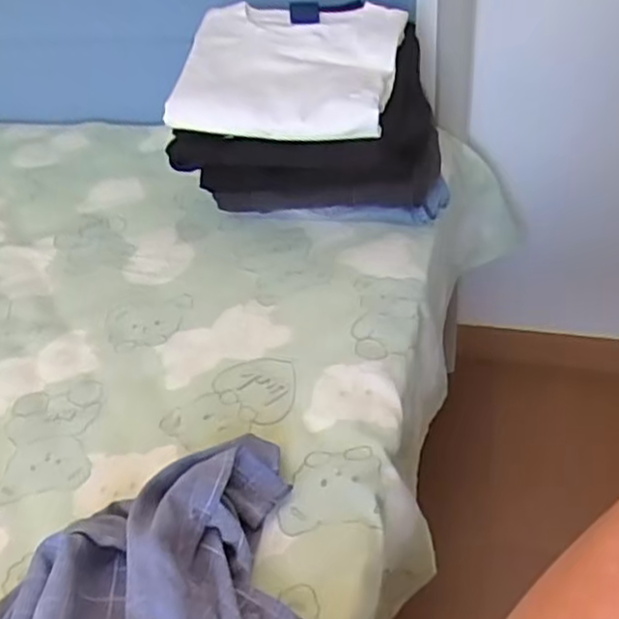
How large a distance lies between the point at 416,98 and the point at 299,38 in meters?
0.168

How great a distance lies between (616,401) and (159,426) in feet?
3.834

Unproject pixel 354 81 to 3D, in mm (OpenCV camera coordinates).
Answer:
(58, -291, 899)

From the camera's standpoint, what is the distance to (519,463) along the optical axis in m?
1.654

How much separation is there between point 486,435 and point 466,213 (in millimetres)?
676

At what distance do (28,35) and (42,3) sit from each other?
105mm

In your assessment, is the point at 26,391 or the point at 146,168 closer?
the point at 26,391

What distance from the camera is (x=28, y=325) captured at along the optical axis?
0.841 m

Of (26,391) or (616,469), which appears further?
(616,469)

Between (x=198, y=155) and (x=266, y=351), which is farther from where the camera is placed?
(x=198, y=155)

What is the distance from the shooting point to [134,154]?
1177mm

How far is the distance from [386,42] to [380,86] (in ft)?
0.250

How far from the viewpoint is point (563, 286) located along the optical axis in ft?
4.269

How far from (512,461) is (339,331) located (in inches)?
41.24

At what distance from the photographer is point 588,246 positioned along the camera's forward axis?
1232mm

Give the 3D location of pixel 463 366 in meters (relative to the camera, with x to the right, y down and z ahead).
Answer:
(0.328, 0.122, 1.491)

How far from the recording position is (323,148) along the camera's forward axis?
84.0 centimetres

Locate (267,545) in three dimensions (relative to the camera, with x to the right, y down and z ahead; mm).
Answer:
(-34, 191, 564)

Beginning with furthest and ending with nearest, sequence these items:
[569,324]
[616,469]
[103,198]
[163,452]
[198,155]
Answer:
1. [616,469]
2. [569,324]
3. [103,198]
4. [198,155]
5. [163,452]

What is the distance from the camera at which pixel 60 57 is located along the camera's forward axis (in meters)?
1.347

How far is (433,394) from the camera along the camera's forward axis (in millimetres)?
858

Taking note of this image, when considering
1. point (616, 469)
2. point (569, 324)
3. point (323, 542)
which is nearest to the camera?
point (323, 542)

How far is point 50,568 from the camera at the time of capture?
0.511 metres
